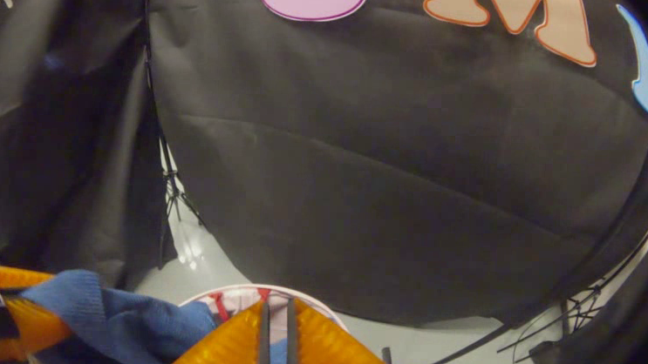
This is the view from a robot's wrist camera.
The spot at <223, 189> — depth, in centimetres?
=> I'd estimate 76.1 centimetres.
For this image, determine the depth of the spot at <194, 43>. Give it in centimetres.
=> 54.8 centimetres, roughly.
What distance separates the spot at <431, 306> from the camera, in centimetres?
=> 70.6 centimetres, roughly.
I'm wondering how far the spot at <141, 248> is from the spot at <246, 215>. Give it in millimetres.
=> About 489 millimetres, straight-line.
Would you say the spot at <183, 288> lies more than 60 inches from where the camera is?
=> no
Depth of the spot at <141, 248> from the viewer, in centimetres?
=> Somewhere near 85.3 centimetres.
